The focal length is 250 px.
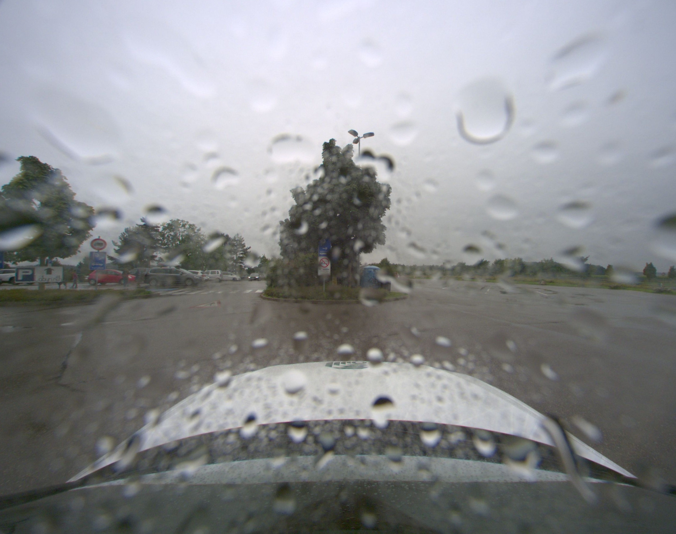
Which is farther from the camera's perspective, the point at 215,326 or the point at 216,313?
the point at 216,313

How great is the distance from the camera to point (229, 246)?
6497 centimetres

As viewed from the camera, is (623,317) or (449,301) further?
(449,301)

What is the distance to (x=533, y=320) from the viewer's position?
7290 millimetres

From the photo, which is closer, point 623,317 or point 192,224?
point 623,317

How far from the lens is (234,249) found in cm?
6486

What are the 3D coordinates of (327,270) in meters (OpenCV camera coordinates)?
(-0.75, 0.24, 12.04)

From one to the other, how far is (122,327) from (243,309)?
3.43 meters

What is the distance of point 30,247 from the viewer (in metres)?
11.2

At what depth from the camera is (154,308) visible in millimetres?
9722

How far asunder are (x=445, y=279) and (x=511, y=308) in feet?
167

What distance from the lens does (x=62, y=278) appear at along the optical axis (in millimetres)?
12327

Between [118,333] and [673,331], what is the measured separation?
1299cm

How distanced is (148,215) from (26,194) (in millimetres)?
53446

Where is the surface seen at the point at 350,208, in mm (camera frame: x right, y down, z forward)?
(331, -2544, 11441)

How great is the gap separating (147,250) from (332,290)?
59419 millimetres

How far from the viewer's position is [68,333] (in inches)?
242

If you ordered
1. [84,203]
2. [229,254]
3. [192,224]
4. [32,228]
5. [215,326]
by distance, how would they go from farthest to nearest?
[229,254] → [192,224] → [84,203] → [32,228] → [215,326]

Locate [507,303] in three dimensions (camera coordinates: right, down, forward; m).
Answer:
(7.67, 1.73, 11.77)

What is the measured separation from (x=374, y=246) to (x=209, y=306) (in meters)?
7.88

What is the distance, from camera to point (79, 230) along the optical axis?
41.2 feet

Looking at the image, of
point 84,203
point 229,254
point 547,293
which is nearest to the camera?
point 84,203

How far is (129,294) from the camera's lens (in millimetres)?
13199
